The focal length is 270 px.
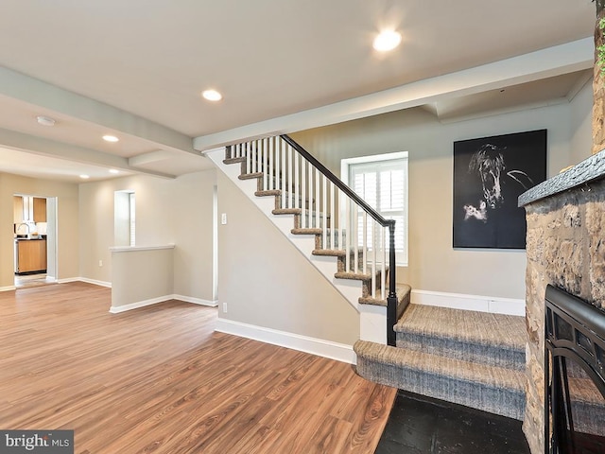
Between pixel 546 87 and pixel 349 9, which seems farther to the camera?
pixel 546 87

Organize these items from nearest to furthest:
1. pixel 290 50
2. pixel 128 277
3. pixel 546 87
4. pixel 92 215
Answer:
1. pixel 290 50
2. pixel 546 87
3. pixel 128 277
4. pixel 92 215

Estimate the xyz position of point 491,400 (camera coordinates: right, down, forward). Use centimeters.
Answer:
(137, 126, 193)

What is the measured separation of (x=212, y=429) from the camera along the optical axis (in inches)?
69.9

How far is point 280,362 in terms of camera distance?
8.86 ft

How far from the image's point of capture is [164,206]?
5426 mm

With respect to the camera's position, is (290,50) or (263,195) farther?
(263,195)

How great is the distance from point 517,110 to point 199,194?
4.71m

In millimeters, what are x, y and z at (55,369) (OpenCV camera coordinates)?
(-2331, 1342, 2512)

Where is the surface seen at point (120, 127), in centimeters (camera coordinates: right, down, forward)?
(-180, -99, 263)

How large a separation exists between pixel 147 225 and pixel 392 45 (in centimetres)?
565

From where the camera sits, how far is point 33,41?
1.64m

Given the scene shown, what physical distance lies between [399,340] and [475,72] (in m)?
2.29

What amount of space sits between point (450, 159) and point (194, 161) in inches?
141

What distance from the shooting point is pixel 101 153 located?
3.96 m

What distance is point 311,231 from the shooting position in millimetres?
2871

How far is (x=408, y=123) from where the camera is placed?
328cm

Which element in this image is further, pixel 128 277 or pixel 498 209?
pixel 128 277

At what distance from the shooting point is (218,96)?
7.66ft

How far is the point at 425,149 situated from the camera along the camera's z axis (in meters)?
3.20

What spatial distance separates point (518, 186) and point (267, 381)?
3.14 meters

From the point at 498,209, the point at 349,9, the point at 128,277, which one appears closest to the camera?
the point at 349,9

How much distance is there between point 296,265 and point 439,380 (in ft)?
5.45
